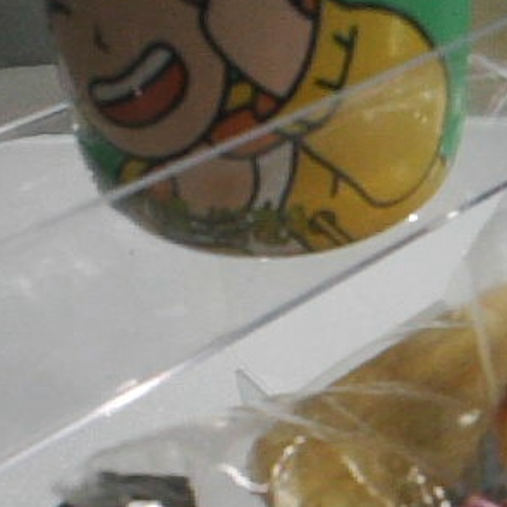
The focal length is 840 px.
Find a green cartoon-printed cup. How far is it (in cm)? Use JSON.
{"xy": [270, 93], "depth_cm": 10.8}
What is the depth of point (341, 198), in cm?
12.2
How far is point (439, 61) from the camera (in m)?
0.12
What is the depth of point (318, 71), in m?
0.11
